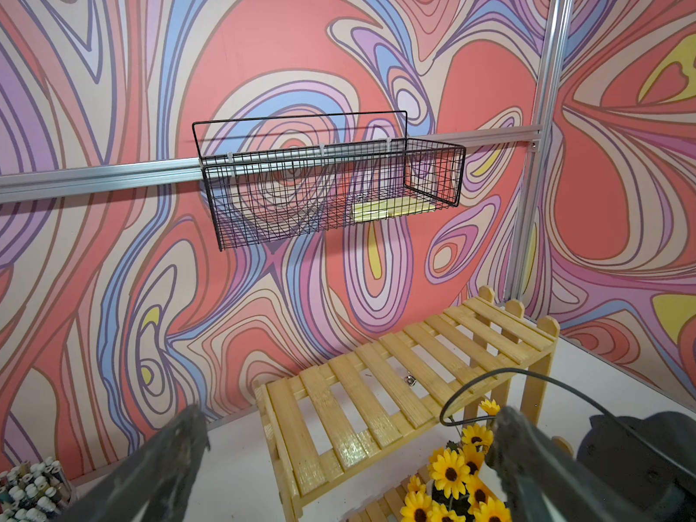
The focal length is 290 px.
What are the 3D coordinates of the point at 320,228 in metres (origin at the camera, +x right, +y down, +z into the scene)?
(-0.056, -0.062, 0.590)

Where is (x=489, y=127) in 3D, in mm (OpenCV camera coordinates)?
(334, -295, 688)

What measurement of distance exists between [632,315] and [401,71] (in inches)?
27.36

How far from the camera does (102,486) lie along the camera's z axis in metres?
0.063

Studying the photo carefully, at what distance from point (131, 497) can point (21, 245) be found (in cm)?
52.2

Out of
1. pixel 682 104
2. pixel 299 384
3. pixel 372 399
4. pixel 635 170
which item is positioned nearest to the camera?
pixel 372 399

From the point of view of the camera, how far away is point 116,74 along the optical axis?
38.5 cm

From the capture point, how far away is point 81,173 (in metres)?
0.380

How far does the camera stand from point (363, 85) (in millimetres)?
543

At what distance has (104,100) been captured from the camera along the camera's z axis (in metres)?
0.387

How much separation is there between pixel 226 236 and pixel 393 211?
0.964 ft

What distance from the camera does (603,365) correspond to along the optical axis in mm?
634

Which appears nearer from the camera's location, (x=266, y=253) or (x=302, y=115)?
(x=302, y=115)

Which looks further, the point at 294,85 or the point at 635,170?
the point at 635,170

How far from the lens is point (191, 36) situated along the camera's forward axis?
410 mm

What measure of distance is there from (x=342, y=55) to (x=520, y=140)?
0.502 m

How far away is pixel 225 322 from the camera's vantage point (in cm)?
55.4

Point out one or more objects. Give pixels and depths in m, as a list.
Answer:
- top tier [399,384]: 0.262 m
